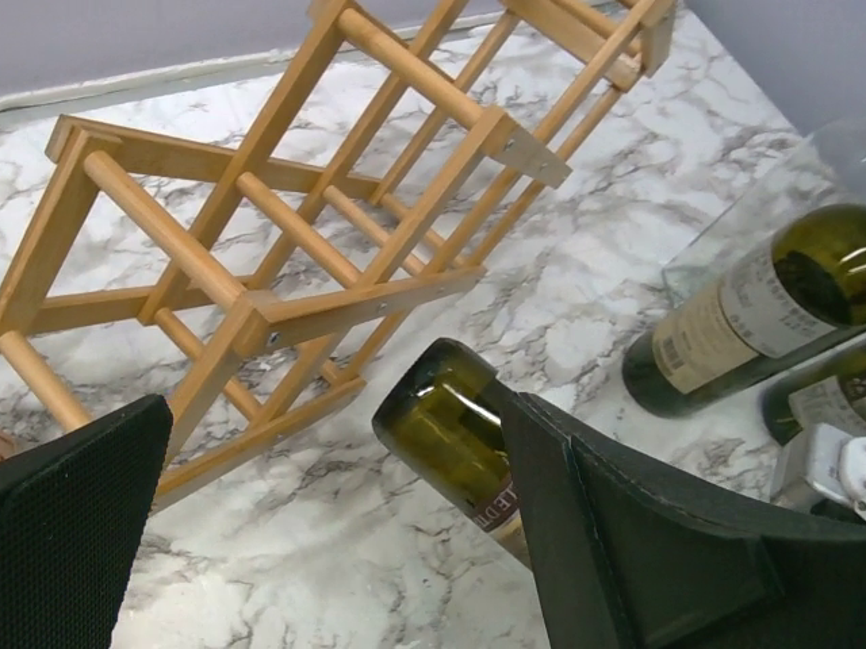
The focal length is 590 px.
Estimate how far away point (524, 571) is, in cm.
41.6
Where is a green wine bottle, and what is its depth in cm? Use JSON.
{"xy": [862, 391], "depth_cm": 39.9}
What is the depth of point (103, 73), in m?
0.567
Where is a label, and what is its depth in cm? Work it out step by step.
Pixel: (778, 327)
Edges: (737, 264), (798, 347)
Span in pixels = sqrt((798 - 737)**2 + (347 - 264)**2) = 103 px
Real span ~ 6.0 cm
Distance = focal length * real span / span in pixels = 590 * 6.0 / 103 = 34.4 cm
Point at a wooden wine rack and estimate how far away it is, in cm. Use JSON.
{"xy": [98, 152], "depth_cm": 24.7}
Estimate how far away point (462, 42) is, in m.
0.654
